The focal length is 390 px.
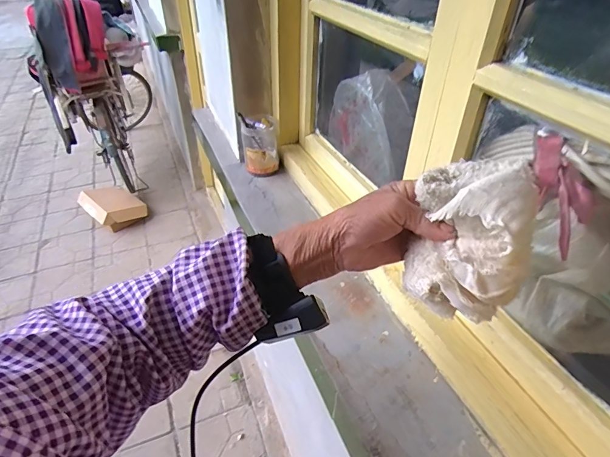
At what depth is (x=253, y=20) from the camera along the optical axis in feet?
2.751

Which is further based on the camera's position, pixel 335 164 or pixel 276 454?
pixel 276 454

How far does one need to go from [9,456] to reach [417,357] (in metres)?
0.486

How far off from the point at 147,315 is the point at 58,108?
219.9 centimetres

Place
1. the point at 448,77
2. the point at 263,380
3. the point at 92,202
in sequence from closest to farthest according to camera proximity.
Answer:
the point at 448,77
the point at 263,380
the point at 92,202

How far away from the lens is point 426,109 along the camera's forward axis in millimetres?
517

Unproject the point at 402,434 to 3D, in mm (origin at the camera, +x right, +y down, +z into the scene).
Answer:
(119, 252, 474)

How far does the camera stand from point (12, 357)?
26.4cm

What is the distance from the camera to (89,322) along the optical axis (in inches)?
12.32

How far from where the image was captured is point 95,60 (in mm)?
2178

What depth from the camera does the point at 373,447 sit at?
1.516 feet

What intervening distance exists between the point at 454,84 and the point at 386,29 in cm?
17.3

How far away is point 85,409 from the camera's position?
0.270 m

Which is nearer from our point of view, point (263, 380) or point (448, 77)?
point (448, 77)

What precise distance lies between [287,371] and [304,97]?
38.54 inches

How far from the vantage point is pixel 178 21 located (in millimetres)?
2196

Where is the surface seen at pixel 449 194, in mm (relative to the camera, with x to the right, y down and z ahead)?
(120, -28, 323)

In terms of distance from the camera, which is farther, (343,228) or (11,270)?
(11,270)

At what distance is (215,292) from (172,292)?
1.58 inches

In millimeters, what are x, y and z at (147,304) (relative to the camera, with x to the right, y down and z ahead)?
(-139, 67, 341)

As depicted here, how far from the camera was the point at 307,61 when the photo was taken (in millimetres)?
861

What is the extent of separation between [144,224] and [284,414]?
5.495 feet

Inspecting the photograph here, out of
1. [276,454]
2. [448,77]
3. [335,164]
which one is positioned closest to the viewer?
[448,77]
